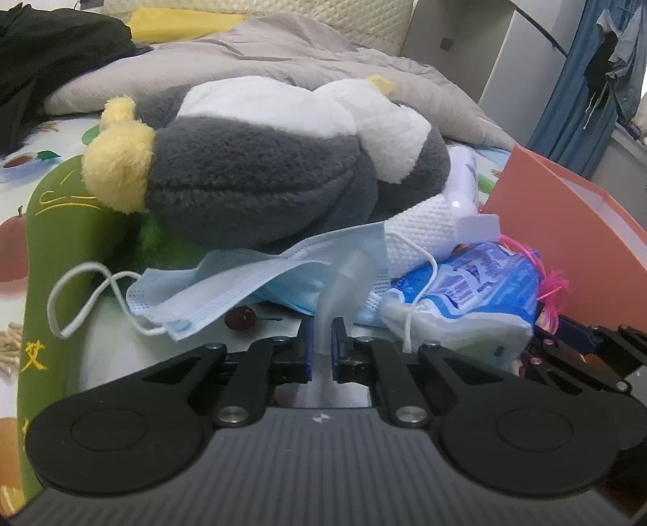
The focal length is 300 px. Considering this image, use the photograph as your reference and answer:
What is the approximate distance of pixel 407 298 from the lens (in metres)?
0.174

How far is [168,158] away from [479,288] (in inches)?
7.20

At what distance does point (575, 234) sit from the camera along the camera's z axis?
18.8 centimetres

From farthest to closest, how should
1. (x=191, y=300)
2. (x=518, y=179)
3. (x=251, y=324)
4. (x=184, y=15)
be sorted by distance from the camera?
(x=184, y=15) → (x=518, y=179) → (x=251, y=324) → (x=191, y=300)

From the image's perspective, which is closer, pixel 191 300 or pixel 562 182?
pixel 191 300

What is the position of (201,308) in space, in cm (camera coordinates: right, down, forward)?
(-5.0, 2.2, 11.7)

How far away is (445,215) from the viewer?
0.191m

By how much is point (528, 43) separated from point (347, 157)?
2133 millimetres

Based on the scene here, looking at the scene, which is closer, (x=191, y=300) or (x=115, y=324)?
(x=191, y=300)

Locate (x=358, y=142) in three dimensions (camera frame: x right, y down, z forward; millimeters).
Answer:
(27, -85, 218)

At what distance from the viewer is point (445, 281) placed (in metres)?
0.178

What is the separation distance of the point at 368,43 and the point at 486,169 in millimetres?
1505

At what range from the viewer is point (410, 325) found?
15.6cm

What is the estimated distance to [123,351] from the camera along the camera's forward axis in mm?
138

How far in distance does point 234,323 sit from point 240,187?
8.0 centimetres

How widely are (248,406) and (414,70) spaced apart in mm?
1301

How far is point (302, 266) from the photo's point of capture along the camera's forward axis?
171 millimetres

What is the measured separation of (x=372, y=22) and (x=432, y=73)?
0.715 m

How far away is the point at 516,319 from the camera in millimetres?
127

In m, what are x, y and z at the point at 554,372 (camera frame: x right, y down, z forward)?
(0.127, 0.065, 0.121)

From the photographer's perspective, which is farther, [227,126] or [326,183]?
[326,183]

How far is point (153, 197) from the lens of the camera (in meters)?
0.128

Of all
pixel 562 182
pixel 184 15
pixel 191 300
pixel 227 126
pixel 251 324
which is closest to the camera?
pixel 191 300
